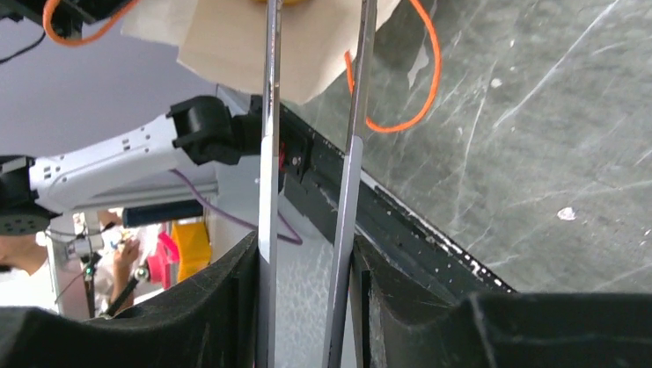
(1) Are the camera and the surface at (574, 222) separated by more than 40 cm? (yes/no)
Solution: no
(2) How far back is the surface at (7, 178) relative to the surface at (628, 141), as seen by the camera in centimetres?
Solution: 25.5 cm
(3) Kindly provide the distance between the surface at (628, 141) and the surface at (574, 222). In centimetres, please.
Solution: 5.9 cm
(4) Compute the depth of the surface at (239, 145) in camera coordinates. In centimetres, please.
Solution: 52.7 cm
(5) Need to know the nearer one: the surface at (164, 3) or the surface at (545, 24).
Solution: the surface at (545, 24)
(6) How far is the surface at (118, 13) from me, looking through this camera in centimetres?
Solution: 28.6 cm
